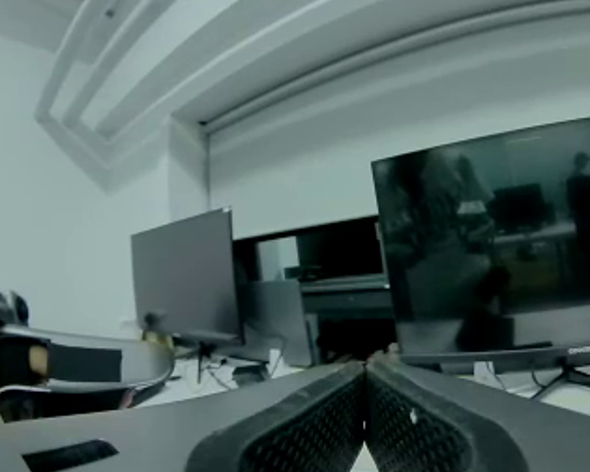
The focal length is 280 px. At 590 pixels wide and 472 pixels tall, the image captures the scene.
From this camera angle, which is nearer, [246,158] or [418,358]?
[418,358]

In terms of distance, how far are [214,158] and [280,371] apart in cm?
102.9

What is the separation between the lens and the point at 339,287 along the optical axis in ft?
3.437

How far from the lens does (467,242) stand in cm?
36.9

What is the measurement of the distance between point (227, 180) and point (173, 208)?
27.1 cm

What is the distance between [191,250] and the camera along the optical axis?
2.722ft

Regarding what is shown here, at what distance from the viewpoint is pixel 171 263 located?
0.900 meters

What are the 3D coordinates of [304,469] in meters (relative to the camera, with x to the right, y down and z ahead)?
(-0.001, 0.068, 0.070)

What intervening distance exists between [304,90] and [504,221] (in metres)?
0.944

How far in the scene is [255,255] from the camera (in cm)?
138.4

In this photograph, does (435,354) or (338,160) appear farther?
(338,160)

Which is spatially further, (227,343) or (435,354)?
(227,343)

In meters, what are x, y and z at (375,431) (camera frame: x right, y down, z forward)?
(0.026, 0.072, 0.088)

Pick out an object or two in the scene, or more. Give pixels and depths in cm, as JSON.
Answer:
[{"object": "stand", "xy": [570, 377], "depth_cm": 31.4}]

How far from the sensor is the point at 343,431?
0.287 feet

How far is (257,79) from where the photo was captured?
105.9 cm

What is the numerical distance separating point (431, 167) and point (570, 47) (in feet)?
2.440

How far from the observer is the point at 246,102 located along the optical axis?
1.197 m
